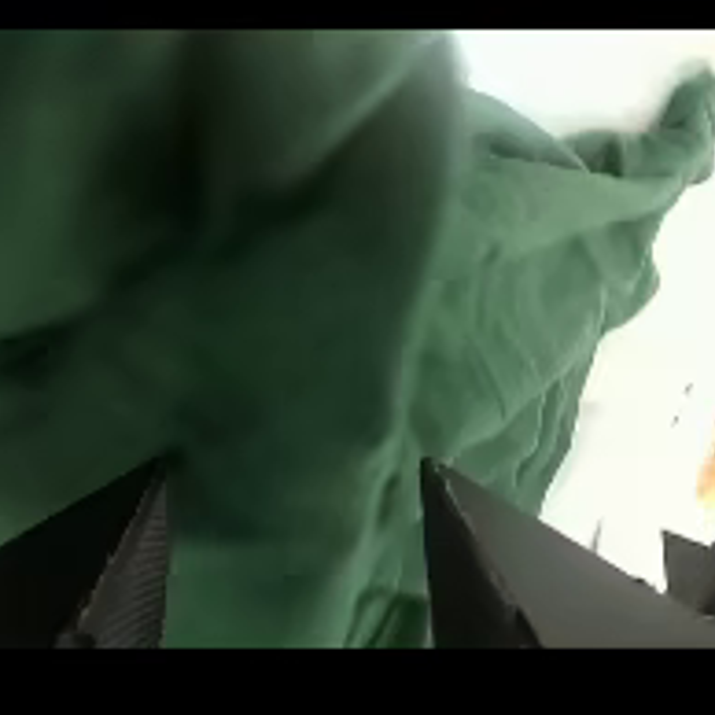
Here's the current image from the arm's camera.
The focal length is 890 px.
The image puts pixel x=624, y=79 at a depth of 0.468 m.
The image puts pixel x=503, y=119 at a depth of 0.346 m.
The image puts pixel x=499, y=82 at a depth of 0.347 m.
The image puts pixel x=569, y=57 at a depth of 0.398 m.
